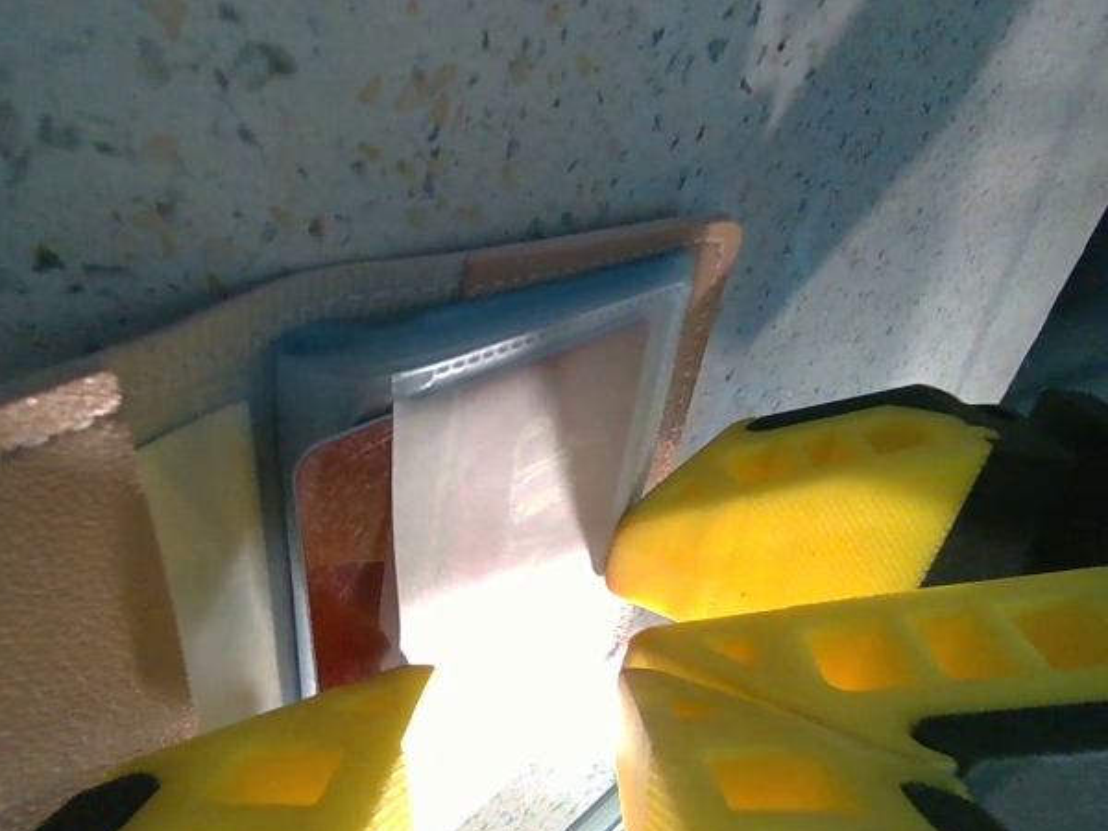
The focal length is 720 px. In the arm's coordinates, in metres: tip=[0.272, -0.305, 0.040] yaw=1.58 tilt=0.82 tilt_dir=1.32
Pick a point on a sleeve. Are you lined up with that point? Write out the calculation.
Sleeve: at (517, 499)
Where the gripper would land if lowered straight down: (450, 637)
Offset right in the picture ≈ 0.013 m
Offset up in the picture ≈ 0.019 m
Picture right, in the arm's axes = (cos(yaw), sin(yaw)) = (cos(1.58), sin(1.58)) = (-0.009, 1.000)
Picture up, in the arm's axes = (-sin(yaw), cos(yaw)) = (-1.000, -0.009)
Move = offset right × picture right + offset up × picture up = 0.013 × (-0.009, 1.000) + 0.019 × (-1.000, -0.009) = (-0.019, 0.013) m
New position = tip + move = (0.272, -0.305) + (-0.019, 0.013) = (0.253, -0.292) m
Distance to move = √((-0.019)² + 0.013²) = 0.023 m
Lined up (within 0.02 m)? 0.023 ≥ 0.02, so no
